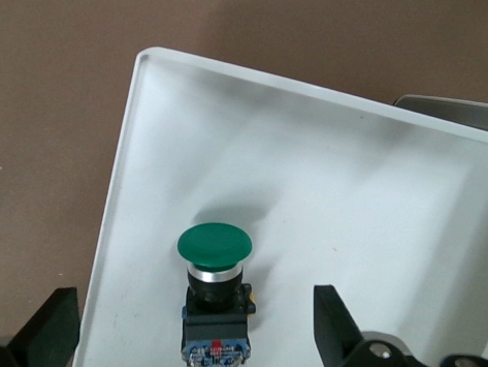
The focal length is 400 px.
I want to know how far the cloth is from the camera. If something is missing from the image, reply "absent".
absent

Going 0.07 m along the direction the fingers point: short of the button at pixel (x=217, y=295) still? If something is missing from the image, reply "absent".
Nope.

